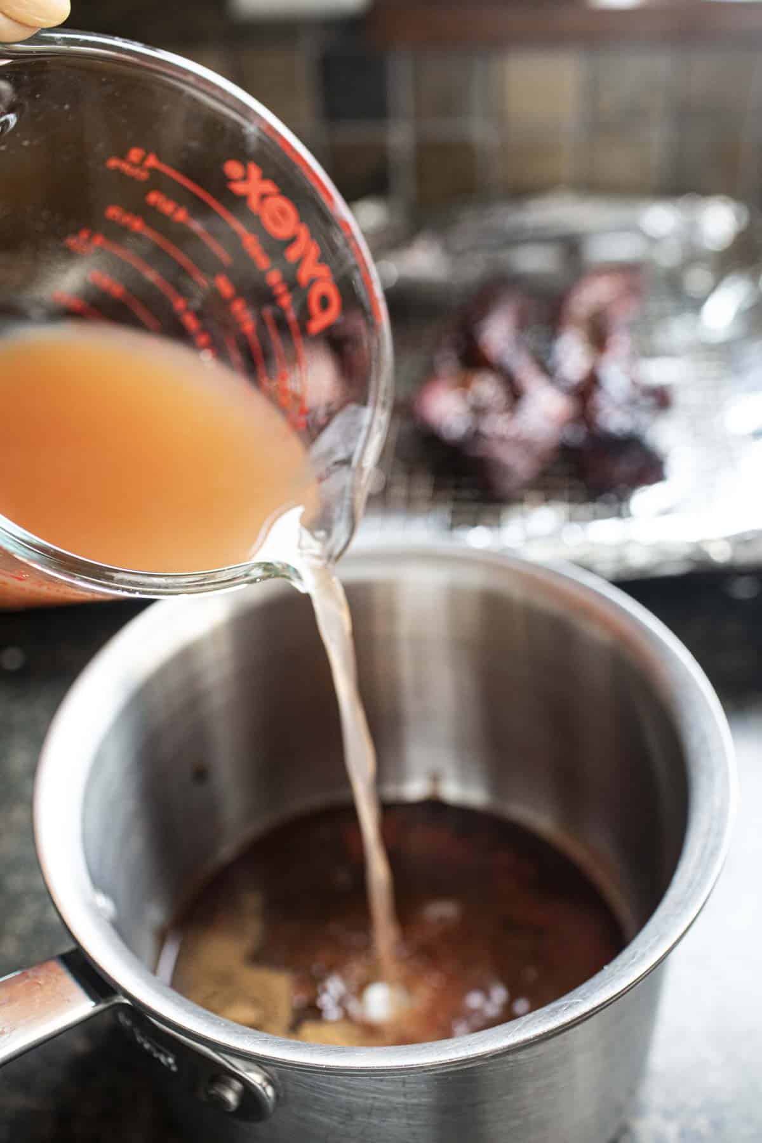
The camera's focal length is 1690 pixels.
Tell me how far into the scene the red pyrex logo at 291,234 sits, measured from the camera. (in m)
0.462
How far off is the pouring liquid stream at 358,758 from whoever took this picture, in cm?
48.5
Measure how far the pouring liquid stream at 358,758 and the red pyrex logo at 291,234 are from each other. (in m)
0.148
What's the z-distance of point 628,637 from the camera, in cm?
46.9
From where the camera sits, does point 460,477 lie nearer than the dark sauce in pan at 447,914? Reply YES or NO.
NO
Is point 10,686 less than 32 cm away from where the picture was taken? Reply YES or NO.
NO
